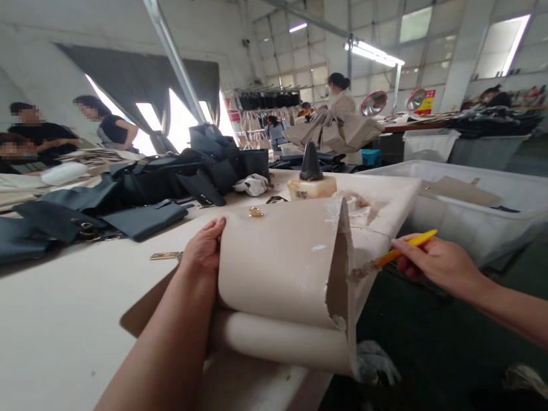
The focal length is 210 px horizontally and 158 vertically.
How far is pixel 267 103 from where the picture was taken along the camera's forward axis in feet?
20.67

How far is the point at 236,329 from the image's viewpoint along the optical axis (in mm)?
247

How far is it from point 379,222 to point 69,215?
86.1 cm

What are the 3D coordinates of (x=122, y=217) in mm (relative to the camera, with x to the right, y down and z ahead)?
(-468, 49, 701)

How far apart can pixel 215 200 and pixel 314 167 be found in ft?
1.26

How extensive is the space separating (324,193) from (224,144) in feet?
1.61

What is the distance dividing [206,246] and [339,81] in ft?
8.58

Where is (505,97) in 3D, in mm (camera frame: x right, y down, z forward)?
(6554, -4084, 5481)

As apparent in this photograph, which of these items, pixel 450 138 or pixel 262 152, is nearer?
pixel 262 152

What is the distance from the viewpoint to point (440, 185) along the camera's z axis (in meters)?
1.08

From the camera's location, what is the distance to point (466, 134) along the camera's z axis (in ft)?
7.63

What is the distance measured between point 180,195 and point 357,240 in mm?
761

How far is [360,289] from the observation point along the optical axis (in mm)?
332

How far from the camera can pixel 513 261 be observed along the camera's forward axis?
981mm

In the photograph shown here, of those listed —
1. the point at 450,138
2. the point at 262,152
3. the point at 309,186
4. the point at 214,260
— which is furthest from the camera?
the point at 450,138

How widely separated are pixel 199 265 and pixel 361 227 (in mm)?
377

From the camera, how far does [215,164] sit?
2.704ft

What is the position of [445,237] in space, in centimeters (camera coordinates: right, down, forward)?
(68.6, 16.9, 78.7)

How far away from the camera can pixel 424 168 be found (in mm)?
1235

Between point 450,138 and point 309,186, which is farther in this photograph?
point 450,138

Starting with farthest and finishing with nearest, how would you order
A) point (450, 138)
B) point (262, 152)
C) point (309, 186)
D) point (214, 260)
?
point (450, 138), point (262, 152), point (309, 186), point (214, 260)

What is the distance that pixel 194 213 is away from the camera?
29.67 inches

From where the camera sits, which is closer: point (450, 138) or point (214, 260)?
point (214, 260)
